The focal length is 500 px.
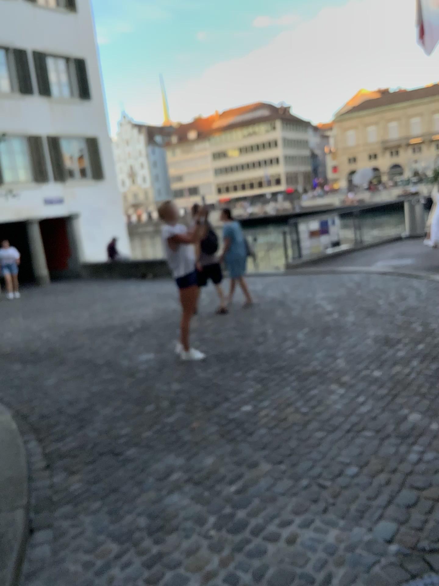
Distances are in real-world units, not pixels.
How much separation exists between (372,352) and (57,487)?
3.13 meters

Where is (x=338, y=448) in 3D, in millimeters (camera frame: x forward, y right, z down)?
(2992, 724, 978)

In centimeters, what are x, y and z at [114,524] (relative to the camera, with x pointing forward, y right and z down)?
(249, -52, 119)

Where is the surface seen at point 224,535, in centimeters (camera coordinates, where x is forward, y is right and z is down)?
(228, 3, 114)

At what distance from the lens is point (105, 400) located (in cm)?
437

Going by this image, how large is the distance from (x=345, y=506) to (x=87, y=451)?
5.99ft

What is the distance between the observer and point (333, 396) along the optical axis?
12.6ft

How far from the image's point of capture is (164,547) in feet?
7.39

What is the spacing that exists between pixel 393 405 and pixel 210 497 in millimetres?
1620

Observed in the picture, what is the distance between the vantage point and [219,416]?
146 inches

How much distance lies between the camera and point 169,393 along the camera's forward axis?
14.3ft

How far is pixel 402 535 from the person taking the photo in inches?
84.4

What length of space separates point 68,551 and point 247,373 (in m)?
2.58

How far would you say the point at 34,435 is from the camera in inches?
150

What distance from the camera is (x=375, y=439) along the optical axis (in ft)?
10.0

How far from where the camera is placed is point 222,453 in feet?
10.2
